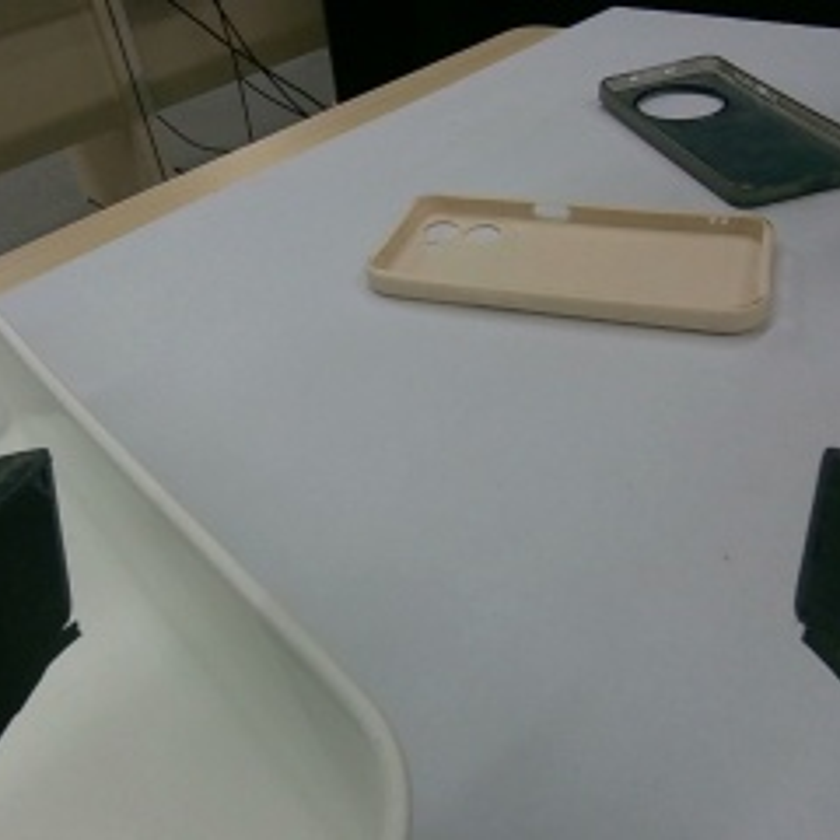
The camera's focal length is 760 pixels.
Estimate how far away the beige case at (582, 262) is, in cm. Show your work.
Physical size: about 17.2 cm
Edge pixels: (380, 250), (771, 275)
Size in the image = sqrt((771 - 380)^2 + (275 - 250)^2) = 392 px
Depth = focal length * physical size / size in the image = 760 * 17.2 / 392 = 33.3 cm
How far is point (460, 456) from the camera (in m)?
0.265
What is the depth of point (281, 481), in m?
0.267
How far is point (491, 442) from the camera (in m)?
0.268
